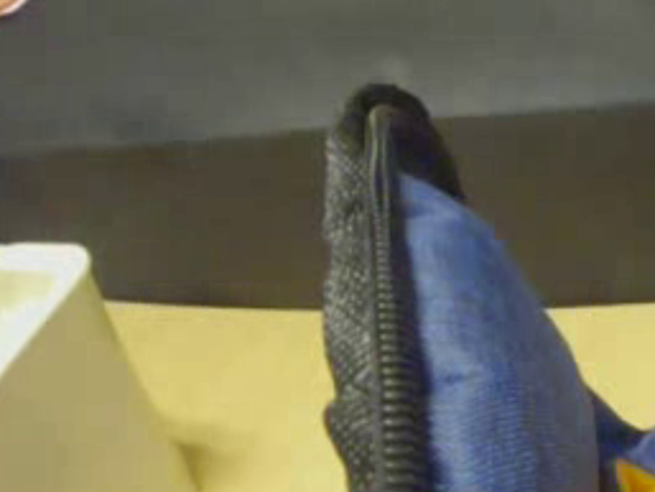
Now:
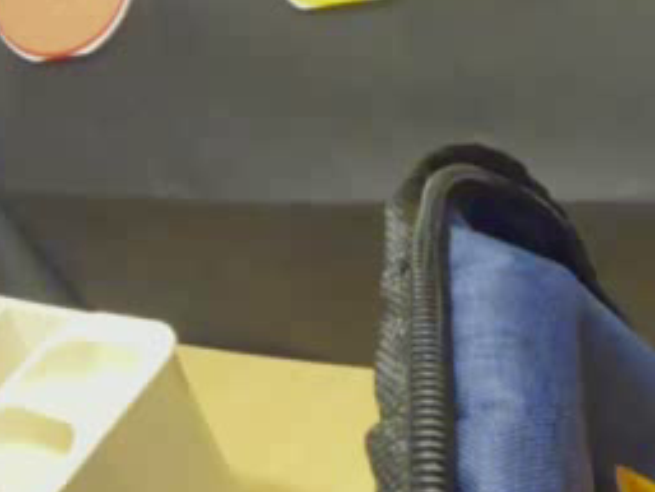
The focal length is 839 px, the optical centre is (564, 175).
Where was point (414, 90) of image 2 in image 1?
[329, 19]
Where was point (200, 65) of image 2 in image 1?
[121, 12]
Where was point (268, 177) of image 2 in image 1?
[190, 117]
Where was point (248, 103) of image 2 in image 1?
[168, 45]
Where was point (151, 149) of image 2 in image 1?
[77, 99]
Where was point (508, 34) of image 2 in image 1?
out of view
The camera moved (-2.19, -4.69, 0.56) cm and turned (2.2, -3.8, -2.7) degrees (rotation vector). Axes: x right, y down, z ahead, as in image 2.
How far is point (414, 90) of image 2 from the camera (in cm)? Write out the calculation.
In image 1: (329, 19)
Lens distortion: too large to triangulate
Estimated depth ≈ 63.6 cm
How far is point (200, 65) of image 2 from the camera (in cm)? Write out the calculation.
In image 1: (121, 12)
Lens distortion: too large to triangulate
Estimated depth ≈ 69.9 cm
